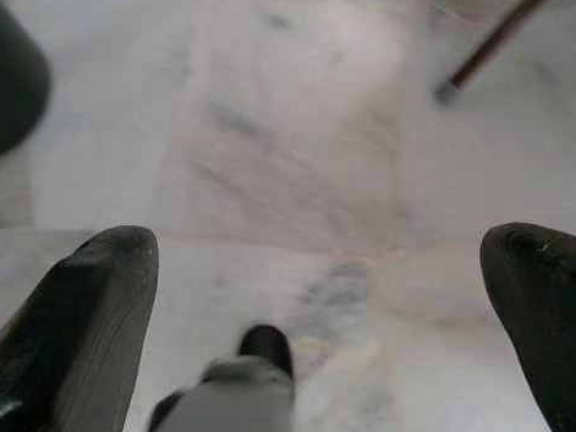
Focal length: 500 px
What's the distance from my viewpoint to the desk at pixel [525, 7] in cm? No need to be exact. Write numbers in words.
Sixty-five centimetres.
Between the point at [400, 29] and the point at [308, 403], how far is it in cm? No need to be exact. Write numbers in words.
Fifty-three centimetres.
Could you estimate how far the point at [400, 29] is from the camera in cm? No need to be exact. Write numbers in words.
Seventy-two centimetres.
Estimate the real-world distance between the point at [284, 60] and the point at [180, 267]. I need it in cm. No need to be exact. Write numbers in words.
Thirty-three centimetres.
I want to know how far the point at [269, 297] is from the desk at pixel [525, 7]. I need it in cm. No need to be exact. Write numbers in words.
Fifty centimetres.
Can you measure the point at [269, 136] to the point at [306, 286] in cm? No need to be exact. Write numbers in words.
Twenty-one centimetres.
